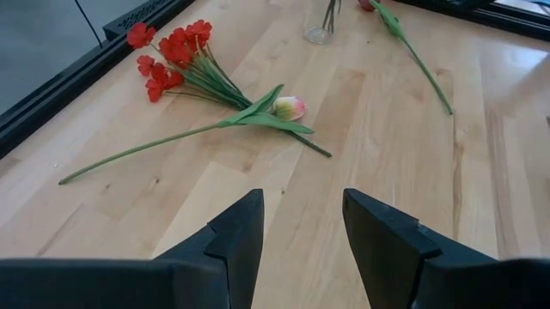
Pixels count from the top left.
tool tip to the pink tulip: 25.5 cm
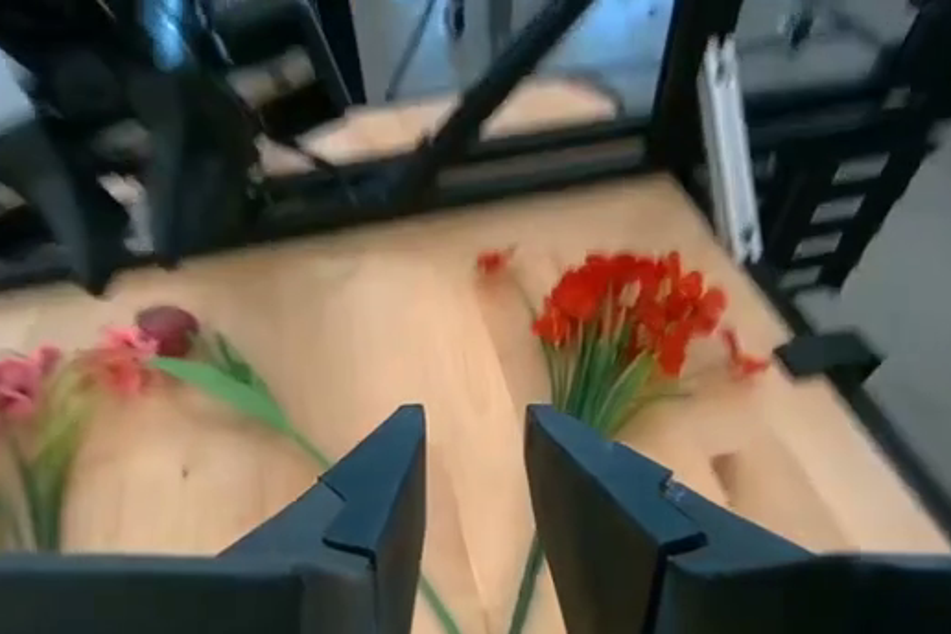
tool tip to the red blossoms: 28.5 cm
